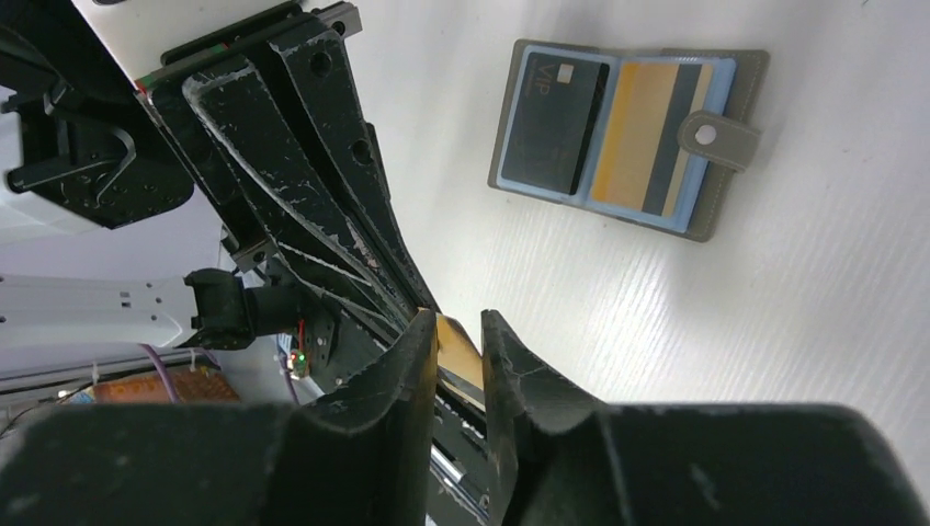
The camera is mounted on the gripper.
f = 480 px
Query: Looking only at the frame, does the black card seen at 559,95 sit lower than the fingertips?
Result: no
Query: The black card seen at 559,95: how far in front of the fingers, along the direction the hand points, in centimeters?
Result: 20.2
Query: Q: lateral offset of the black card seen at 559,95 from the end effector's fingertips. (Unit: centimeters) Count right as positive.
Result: 6.6
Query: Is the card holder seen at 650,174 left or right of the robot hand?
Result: right
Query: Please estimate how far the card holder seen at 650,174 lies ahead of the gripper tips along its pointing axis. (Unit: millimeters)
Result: 138
